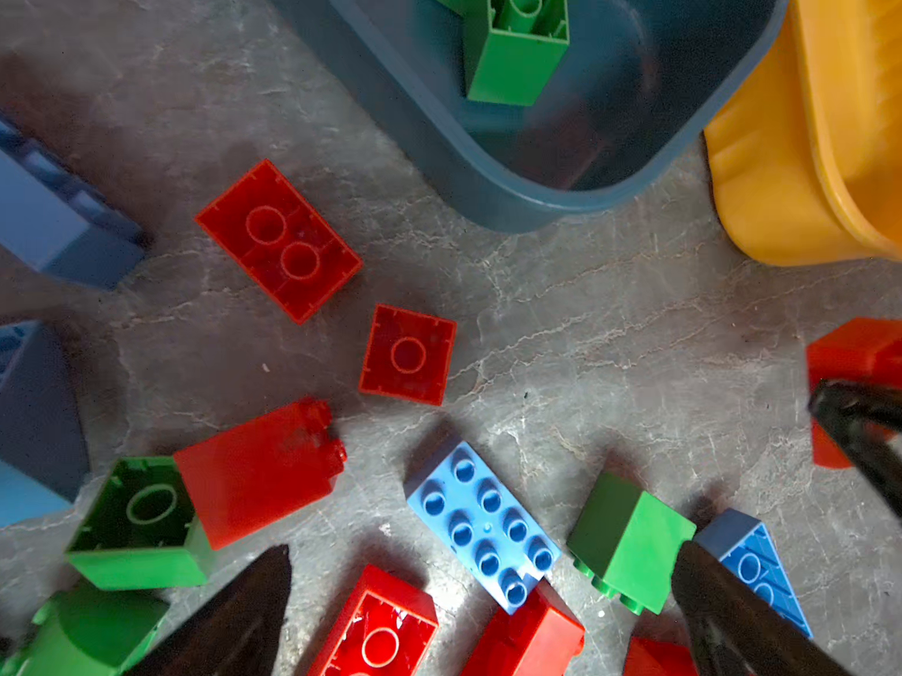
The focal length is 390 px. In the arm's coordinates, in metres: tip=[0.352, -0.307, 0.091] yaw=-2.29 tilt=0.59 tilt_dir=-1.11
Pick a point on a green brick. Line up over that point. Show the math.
Green brick: pixel (630, 535)
Spot straight below the gripper: (440, 497)
Offset right in the picture ~ 0.079 m
Offset up in the picture ~ -0.019 m
Picture right, in the arm's axes = (cos(yaw), sin(yaw)) = (cos(-2.29), sin(-2.29)) = (-0.659, -0.752)
Picture up, in the arm's axes = (-sin(yaw), cos(yaw)) = (0.752, -0.659)
Move = offset right * picture right + offset up * picture up = 0.079 * (-0.659, -0.752) + (-0.019) * (0.752, -0.659) = (-0.066, -0.047) m
Goal = tip + move = (0.352, -0.307) + (-0.066, -0.047) = (0.286, -0.354) m
Distance to move = sqrt((-0.066)**2 + (-0.047)**2) = 0.081 m
Lined up before moving (within 0.02 m)? 0.081 >= 0.02, so no
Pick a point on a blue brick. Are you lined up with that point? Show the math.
Blue brick: pixel (469, 508)
Spot straight below the gripper: (440, 497)
Offset right in the picture ~ 0.012 m
Offset up in the picture ~ -0.006 m
Picture right, in the arm's axes = (cos(yaw), sin(yaw)) = (cos(-2.29), sin(-2.29)) = (-0.659, -0.752)
Picture up, in the arm's axes = (-sin(yaw), cos(yaw)) = (0.752, -0.659)
Move = offset right * picture right + offset up * picture up = 0.012 * (-0.659, -0.752) + (-0.006) * (0.752, -0.659) = (-0.012, -0.005) m
Goal = tip + move = (0.352, -0.307) + (-0.012, -0.005) = (0.340, -0.312) m
Distance to move = sqrt((-0.012)**2 + (-0.005)**2) = 0.013 m
Lined up (within 0.02 m)? 0.013 < 0.02, so yes
